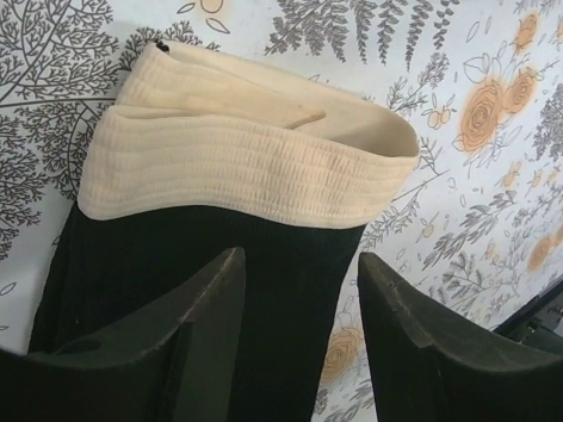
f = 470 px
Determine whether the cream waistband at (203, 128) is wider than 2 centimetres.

yes

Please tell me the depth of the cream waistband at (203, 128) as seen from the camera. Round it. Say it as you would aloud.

fourteen centimetres

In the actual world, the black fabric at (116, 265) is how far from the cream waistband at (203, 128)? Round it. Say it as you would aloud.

six centimetres

